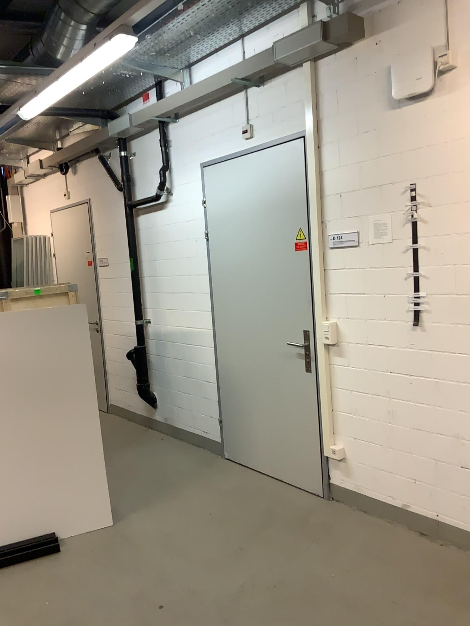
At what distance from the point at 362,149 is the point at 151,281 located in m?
2.45

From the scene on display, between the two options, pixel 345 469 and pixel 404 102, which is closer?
pixel 404 102

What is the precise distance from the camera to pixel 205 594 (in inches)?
96.1

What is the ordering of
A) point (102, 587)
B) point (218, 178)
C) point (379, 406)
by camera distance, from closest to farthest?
1. point (102, 587)
2. point (379, 406)
3. point (218, 178)

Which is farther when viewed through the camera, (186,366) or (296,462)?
(186,366)

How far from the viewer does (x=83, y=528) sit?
314cm

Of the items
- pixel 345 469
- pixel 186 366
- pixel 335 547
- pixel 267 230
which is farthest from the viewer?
pixel 186 366

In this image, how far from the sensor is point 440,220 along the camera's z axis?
8.54 feet

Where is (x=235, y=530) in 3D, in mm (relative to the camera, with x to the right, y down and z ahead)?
(6, 1315, 3041)

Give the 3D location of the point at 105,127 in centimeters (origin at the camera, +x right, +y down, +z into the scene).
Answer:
(-114, -159, 460)

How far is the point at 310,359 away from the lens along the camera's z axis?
10.9ft

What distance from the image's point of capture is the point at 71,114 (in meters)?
4.39

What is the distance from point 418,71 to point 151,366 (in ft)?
11.2

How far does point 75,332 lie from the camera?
327cm

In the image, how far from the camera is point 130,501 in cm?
348

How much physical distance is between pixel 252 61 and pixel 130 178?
1949 mm

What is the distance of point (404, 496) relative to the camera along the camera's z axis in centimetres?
295

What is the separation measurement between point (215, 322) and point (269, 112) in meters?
1.62

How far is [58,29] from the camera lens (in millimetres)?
3639

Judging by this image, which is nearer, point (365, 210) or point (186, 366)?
point (365, 210)

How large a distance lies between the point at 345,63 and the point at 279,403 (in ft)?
7.17

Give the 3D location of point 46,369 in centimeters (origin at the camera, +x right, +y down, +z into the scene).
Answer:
(-114, 39, 317)

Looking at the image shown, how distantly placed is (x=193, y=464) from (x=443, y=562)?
2024 millimetres
